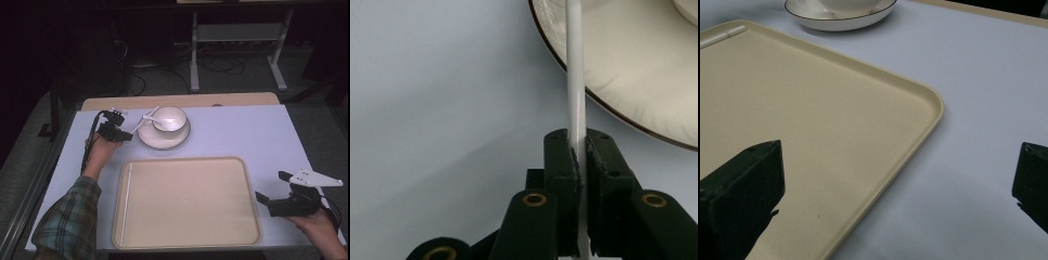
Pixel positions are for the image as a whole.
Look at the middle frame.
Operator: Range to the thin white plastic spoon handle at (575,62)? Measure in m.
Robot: Approximately 0.100 metres
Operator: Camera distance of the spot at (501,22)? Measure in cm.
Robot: Approximately 16.6 centimetres
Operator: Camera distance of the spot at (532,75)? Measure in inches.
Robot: Approximately 6.1 inches
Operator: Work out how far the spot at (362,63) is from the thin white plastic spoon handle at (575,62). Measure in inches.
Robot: Approximately 4.7 inches
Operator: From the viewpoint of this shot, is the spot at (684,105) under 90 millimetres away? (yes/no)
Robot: No
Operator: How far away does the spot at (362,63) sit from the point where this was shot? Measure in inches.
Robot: Approximately 6.4 inches
